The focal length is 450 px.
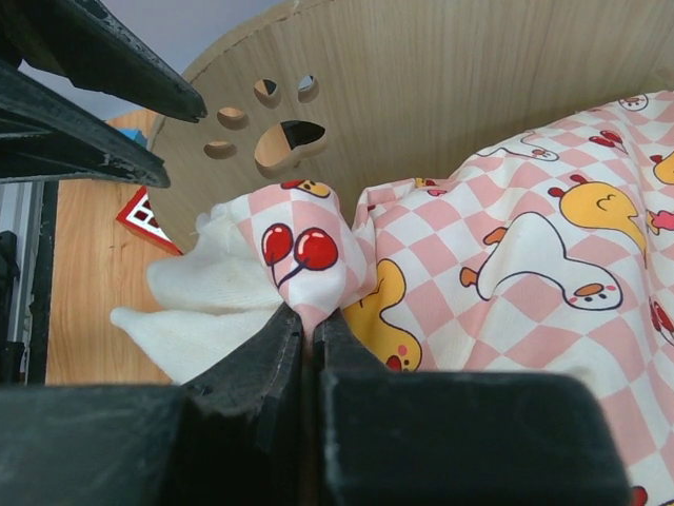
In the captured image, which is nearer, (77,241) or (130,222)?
(130,222)

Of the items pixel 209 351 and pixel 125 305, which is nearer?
pixel 209 351

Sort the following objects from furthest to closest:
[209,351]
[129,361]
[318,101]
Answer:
[129,361]
[318,101]
[209,351]

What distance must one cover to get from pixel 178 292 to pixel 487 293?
11.2 cm

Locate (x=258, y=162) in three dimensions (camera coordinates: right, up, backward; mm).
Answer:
(-49, 57, -283)

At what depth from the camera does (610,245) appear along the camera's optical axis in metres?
0.165

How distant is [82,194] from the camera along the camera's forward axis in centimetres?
55.0

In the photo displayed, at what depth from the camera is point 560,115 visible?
33.1cm

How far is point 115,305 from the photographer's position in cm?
46.5

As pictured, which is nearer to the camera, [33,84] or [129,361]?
[33,84]

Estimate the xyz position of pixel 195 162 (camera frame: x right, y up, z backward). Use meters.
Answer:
(-0.084, 0.053, -0.266)

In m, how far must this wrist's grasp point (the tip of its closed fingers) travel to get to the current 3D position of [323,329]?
0.038

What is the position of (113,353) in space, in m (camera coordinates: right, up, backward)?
(-0.220, -0.099, -0.439)

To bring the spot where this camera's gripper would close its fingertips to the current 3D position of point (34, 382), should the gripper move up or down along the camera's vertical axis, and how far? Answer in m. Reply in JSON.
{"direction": "down", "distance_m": 0.112}

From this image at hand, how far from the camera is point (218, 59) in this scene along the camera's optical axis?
0.217 m

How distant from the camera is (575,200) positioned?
183 mm

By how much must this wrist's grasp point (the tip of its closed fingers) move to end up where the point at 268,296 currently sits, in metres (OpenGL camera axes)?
(-0.014, 0.003, 0.007)

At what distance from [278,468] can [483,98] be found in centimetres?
28.2

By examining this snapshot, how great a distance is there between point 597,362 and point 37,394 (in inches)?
6.01

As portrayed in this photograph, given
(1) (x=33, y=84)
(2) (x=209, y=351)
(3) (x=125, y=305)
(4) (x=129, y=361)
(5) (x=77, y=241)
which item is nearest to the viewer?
(1) (x=33, y=84)

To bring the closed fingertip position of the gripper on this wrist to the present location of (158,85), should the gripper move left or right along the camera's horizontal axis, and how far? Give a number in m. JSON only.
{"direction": "left", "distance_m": 0.055}

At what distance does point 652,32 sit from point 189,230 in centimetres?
33.1

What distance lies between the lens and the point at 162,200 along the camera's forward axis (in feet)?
0.927

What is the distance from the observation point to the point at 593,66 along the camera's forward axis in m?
0.299

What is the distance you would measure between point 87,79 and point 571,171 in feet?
0.657

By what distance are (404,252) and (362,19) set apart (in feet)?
0.413

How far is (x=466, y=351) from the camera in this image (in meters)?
0.151
